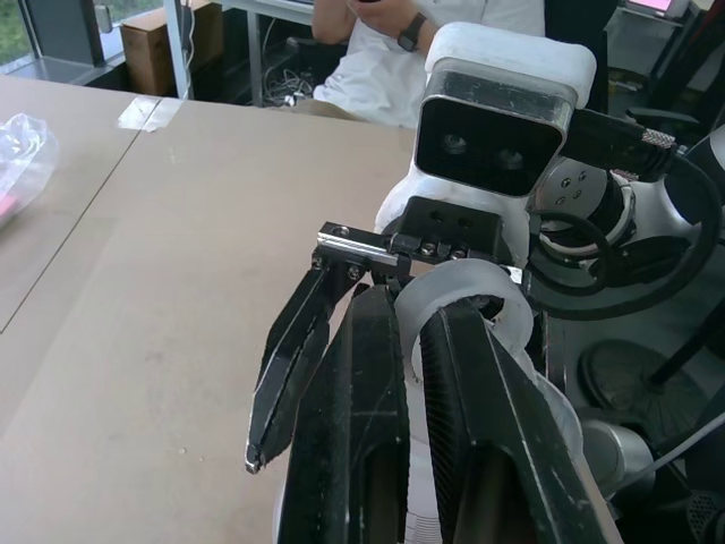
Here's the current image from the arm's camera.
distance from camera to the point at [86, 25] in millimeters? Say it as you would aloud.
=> One thousand one hundred eighty-two millimetres
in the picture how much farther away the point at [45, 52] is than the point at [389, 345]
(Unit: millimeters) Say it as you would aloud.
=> One thousand one hundred forty-six millimetres
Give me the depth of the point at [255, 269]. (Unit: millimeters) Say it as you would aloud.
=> Three hundred sixty-five millimetres
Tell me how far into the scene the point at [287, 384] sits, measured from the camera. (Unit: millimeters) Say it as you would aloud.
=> One hundred eighteen millimetres
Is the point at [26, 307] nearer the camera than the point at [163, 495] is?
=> Nope
